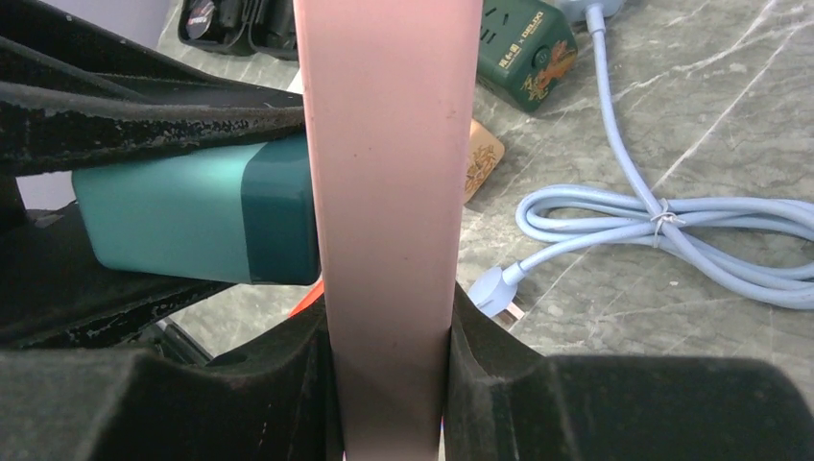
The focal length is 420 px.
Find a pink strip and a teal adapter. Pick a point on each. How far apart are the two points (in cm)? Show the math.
Pink strip: at (388, 50), depth ≈ 6.0 cm
Teal adapter: at (202, 215), depth ≈ 7.7 cm
Gap in the image plane ≈ 4.3 cm
Depth gap = 7.7 − 6.0 = 1.7 cm
Total distance = √(gap in the image plane² + depth gap²) = √(4.3² + 1.7²) = 4.6 cm
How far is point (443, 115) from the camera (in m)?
0.065
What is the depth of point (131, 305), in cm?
8.4
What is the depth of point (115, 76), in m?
0.087
